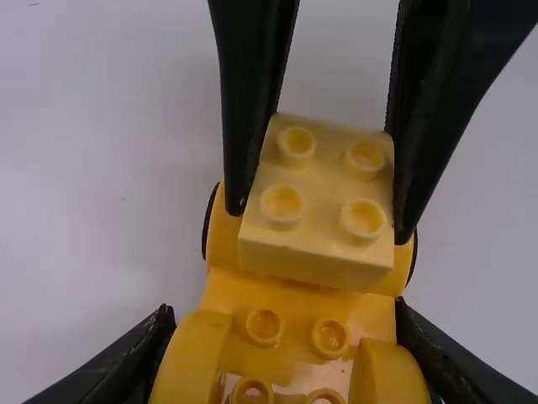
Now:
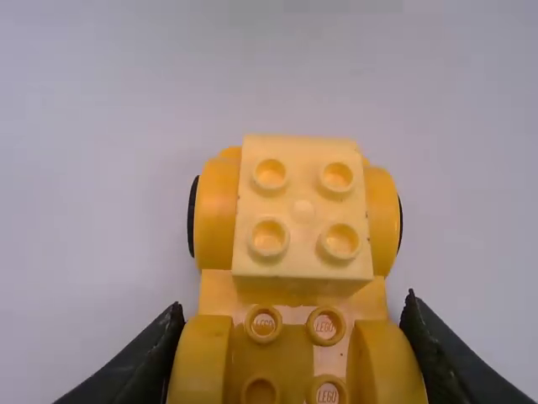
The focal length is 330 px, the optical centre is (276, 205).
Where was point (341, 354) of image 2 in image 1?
moved
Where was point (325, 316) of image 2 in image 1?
moved
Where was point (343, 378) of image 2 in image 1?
moved
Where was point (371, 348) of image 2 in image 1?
on the gripper
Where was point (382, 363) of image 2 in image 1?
on the gripper
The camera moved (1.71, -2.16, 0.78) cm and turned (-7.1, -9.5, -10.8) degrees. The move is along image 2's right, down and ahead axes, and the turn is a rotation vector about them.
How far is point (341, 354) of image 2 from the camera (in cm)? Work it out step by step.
Same point in image 1: it moved, so can't triangulate
Estimated depth ≈ 7.7 cm
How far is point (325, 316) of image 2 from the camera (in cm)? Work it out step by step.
Same point in image 1: it moved, so can't triangulate
Estimated depth ≈ 8.0 cm
